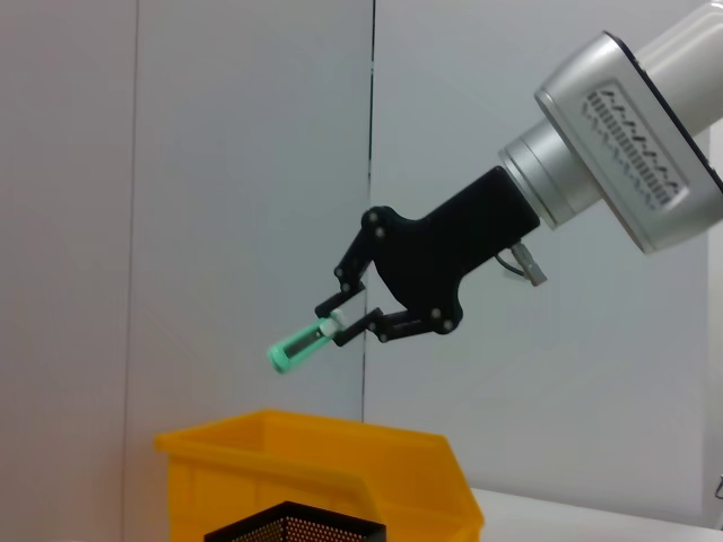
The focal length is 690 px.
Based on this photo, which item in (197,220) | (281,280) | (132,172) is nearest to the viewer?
(132,172)

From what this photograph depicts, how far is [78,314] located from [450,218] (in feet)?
0.988

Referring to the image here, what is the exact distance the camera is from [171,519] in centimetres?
52.3

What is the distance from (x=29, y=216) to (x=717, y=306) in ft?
6.440

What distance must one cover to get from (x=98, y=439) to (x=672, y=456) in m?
0.594

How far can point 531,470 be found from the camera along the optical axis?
0.824 meters

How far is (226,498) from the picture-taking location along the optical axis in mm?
496

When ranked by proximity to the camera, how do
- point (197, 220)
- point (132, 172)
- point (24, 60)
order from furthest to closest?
point (197, 220)
point (132, 172)
point (24, 60)

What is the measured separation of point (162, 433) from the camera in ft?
1.934

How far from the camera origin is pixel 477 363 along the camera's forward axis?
0.852 m

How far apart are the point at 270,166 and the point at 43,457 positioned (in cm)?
35.9

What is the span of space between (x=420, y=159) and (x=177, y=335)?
421 mm

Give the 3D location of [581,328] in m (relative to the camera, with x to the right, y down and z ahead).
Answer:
(0.263, 0.063, 0.801)

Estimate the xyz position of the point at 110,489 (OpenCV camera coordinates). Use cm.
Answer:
(-19.0, 16.9, 54.2)

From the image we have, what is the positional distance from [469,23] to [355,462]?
1.857 feet

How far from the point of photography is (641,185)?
0.312 meters

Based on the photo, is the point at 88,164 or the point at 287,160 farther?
the point at 287,160

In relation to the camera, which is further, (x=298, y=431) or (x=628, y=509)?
(x=628, y=509)

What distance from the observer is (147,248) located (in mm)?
570

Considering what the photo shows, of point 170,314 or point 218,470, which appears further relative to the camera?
point 170,314

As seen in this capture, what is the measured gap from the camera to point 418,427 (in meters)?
0.884

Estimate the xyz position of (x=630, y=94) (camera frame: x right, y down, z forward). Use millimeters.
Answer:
(122, -79, 306)

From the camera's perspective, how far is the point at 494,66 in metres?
0.848
